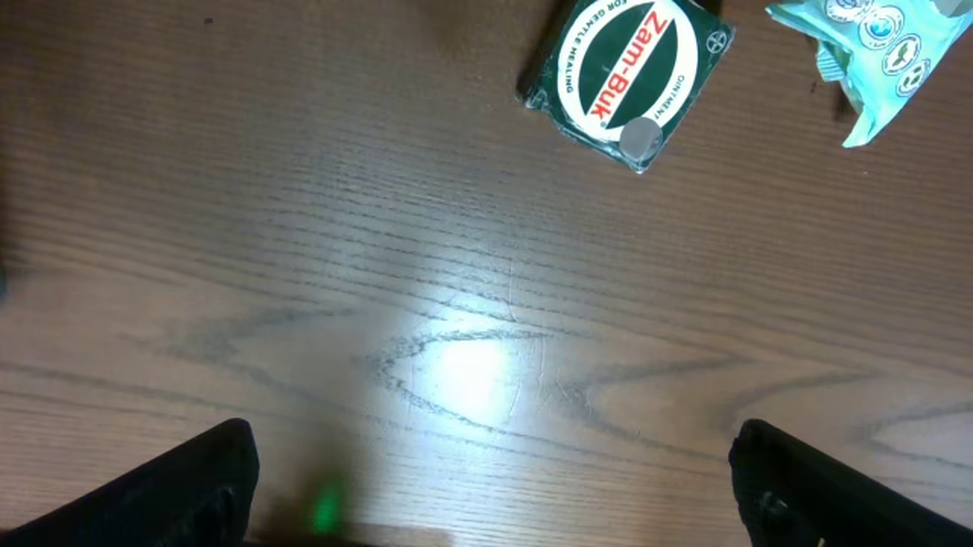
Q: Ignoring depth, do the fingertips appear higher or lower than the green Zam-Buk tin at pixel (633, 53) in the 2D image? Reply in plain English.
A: The fingertips are lower in the 2D image.
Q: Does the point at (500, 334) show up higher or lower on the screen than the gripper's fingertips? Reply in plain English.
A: The point at (500, 334) is higher in the picture.
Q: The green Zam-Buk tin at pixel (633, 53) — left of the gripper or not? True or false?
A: false
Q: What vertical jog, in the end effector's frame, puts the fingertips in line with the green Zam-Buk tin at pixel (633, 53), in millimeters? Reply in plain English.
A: The TCP, moving up or down in the gripper's frame to center on the green Zam-Buk tin at pixel (633, 53), needs to go 65 millimeters up.
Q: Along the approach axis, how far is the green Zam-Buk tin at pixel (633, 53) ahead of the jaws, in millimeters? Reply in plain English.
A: Projected onto the approach axis, the distance from the fingertips to the green Zam-Buk tin at pixel (633, 53) comes to 134 millimeters.
